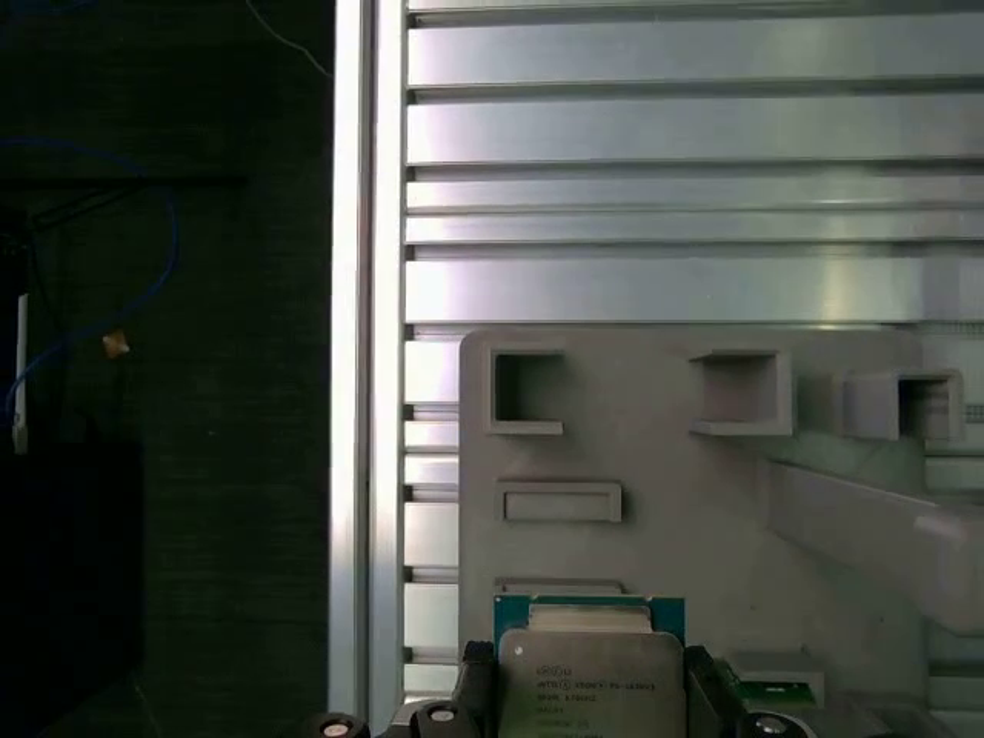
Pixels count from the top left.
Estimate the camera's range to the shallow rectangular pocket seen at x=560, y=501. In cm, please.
27.8 cm
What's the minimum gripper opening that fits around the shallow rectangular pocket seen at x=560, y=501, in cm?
1.8 cm
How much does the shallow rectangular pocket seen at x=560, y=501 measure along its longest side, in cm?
5.6 cm
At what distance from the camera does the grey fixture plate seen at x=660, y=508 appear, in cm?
28.5 cm
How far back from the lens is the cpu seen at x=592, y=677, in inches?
4.6 in
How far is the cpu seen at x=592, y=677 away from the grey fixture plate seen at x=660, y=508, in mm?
179 mm
